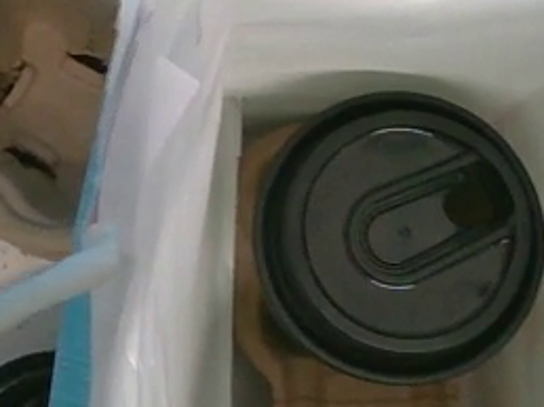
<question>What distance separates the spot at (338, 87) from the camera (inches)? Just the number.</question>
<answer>10.2</answer>
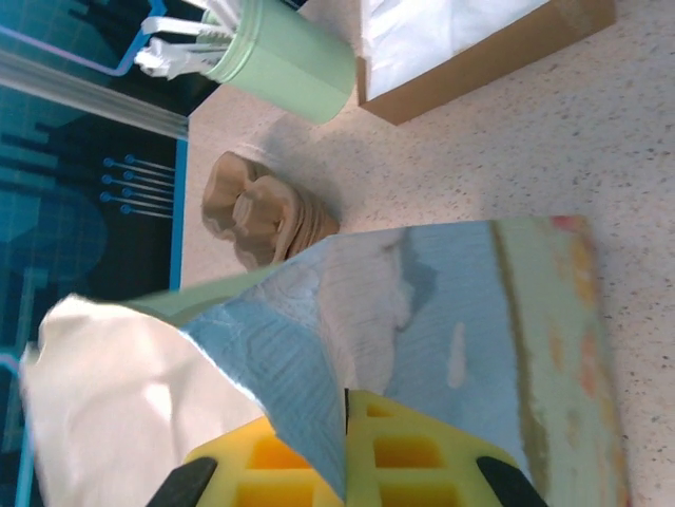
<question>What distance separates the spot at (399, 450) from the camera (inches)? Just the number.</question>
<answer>2.8</answer>
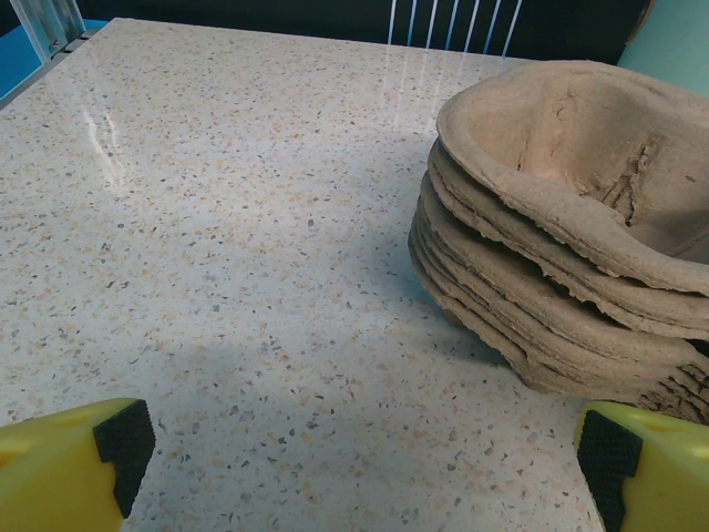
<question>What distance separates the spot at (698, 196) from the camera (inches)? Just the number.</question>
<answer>6.1</answer>
